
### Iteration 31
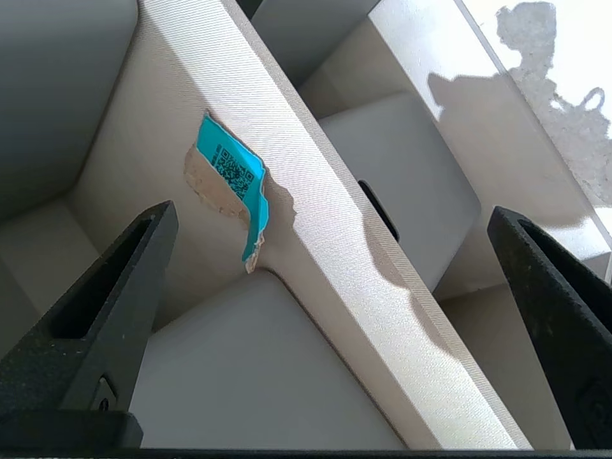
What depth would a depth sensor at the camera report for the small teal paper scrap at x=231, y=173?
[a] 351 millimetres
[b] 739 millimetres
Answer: a

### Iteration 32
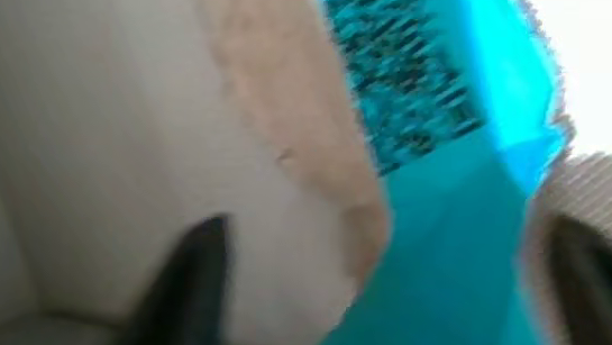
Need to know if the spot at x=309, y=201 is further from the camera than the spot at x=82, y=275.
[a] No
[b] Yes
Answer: a
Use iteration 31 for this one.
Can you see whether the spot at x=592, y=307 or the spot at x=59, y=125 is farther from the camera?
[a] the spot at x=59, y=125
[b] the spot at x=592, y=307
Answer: a
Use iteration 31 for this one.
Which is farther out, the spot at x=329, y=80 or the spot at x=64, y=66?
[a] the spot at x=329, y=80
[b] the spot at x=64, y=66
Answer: a

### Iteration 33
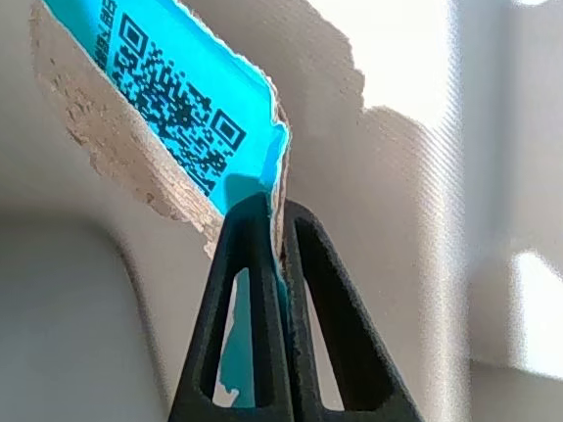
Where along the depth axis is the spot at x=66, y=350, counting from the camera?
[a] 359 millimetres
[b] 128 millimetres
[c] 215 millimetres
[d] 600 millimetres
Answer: c
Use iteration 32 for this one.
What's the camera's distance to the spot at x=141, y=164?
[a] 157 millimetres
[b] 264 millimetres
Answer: b
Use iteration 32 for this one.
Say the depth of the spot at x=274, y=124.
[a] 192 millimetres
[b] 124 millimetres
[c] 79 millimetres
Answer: a
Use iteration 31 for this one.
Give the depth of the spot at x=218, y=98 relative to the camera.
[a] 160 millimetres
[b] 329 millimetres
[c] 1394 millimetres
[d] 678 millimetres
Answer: b
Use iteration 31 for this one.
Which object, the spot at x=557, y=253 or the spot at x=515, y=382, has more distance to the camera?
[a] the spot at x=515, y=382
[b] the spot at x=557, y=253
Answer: a
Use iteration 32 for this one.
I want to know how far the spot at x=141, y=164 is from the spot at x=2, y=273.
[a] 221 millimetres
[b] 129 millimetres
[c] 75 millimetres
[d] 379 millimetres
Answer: a
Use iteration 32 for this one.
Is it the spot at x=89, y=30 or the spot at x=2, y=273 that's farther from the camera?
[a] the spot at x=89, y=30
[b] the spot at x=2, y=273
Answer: b
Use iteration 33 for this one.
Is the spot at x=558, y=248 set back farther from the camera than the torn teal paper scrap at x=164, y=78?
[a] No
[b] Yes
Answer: b
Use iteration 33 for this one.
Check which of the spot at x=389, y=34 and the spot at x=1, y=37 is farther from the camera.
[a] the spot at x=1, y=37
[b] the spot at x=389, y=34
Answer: a
